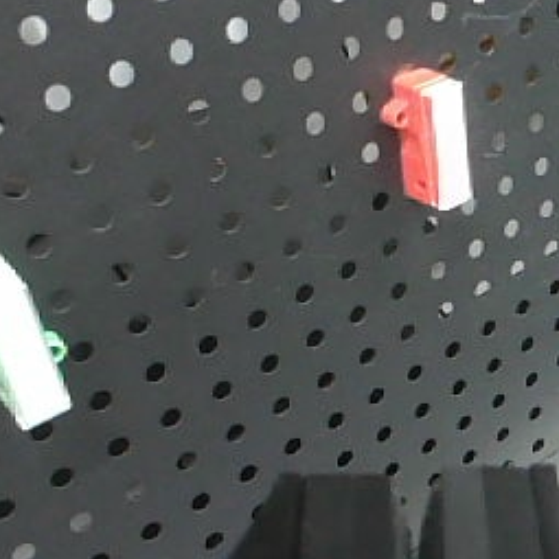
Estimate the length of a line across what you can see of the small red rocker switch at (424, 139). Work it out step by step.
True size: about 4.0 cm
Edges: (418, 66), (431, 208)
Apparent size = sqrt((431 - 418)^2 + (208 - 66)^2) = 143 px
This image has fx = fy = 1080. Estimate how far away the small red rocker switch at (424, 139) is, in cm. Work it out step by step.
Distance = focal length * true size / apparent size = 1080 * 4.0 / 143 = 30.2 cm
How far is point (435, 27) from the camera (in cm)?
31.3
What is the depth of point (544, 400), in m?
0.399
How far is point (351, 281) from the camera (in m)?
0.323
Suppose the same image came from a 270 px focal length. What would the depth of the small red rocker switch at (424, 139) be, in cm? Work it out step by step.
Distance = focal length * true size / apparent size = 270 * 4.0 / 143 = 7.6 cm
